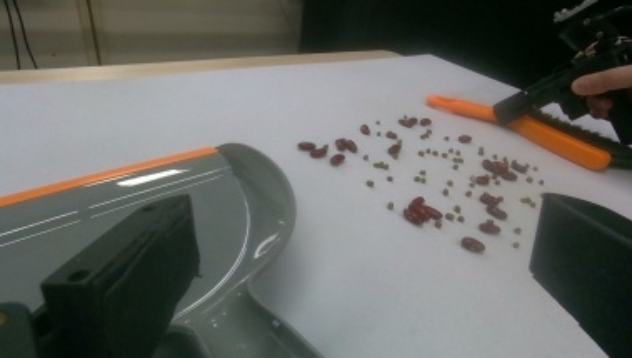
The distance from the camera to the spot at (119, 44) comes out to 1353 mm.
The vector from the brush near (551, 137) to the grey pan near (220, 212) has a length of 366 mm.
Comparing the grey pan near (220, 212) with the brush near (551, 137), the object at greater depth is the brush.
